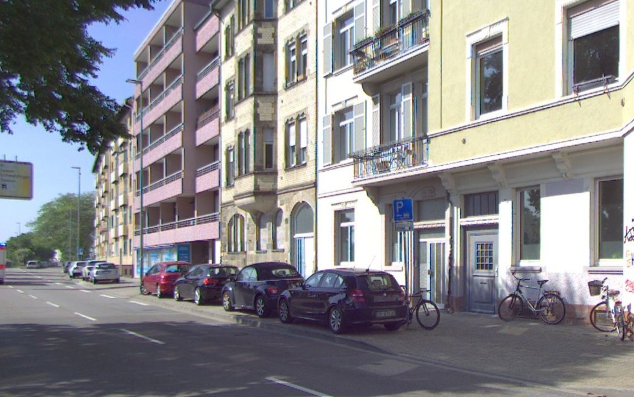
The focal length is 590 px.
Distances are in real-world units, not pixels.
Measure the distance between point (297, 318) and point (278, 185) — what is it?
11.9 m

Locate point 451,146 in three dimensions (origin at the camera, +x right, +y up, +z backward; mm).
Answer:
(3717, 1385, -16264)

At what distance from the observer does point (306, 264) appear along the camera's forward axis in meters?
24.9

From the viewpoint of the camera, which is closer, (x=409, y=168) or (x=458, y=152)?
(x=458, y=152)

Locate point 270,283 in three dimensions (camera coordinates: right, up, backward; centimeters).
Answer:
(-127, -231, -1680)

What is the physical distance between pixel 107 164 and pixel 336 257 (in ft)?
168

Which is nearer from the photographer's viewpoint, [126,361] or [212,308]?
[126,361]

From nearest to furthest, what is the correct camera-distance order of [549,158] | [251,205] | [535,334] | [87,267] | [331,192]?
[535,334], [549,158], [331,192], [251,205], [87,267]

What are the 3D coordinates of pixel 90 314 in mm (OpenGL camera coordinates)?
(-6365, -3189, -17325)

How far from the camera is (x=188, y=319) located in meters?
16.5

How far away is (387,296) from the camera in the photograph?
13.2 meters

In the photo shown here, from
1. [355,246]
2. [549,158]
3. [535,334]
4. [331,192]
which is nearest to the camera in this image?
[535,334]

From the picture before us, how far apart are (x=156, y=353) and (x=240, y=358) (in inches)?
62.6

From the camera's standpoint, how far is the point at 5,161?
126 ft

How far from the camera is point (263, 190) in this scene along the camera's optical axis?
89.7 feet

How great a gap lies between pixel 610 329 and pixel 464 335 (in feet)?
10.1

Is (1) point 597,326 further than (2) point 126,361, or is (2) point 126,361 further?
(1) point 597,326

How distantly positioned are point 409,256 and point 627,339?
29.8 ft

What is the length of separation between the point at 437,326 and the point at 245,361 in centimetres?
558

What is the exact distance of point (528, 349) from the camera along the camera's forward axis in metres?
10.1

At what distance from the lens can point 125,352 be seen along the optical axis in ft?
33.8

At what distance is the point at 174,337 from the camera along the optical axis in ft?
40.5

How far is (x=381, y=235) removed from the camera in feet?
66.3
